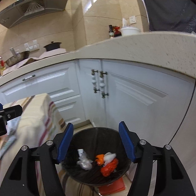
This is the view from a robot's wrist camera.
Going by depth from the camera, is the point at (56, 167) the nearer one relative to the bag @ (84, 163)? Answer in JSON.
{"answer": true}
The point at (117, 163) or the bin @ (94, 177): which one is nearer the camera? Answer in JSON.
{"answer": "bin @ (94, 177)"}
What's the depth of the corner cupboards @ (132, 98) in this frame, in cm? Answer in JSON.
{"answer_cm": 25.9}
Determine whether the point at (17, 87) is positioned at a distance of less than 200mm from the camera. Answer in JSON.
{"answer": false}
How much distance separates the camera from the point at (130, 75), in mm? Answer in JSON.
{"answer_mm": 238}
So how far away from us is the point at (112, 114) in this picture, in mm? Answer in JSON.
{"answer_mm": 411}
